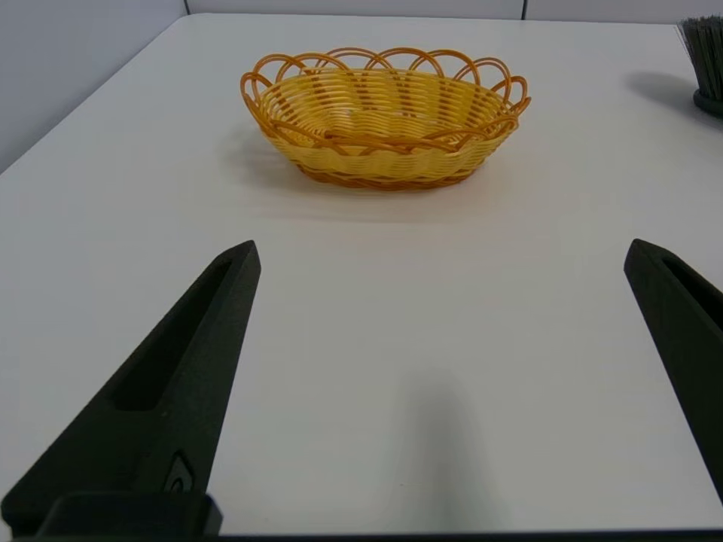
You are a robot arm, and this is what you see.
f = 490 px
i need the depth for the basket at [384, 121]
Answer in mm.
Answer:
356mm.
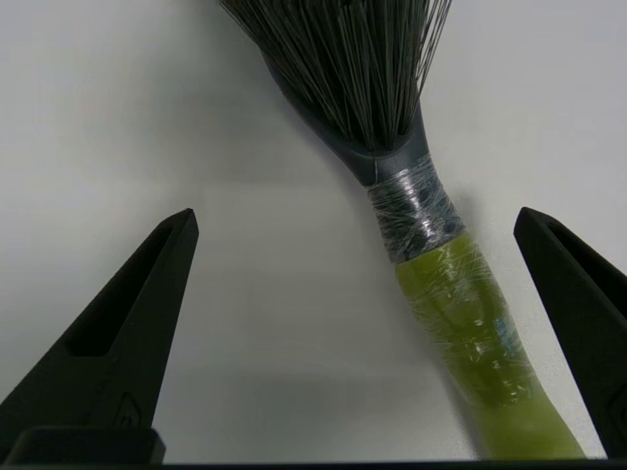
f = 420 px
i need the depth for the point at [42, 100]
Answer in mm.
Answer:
177mm.
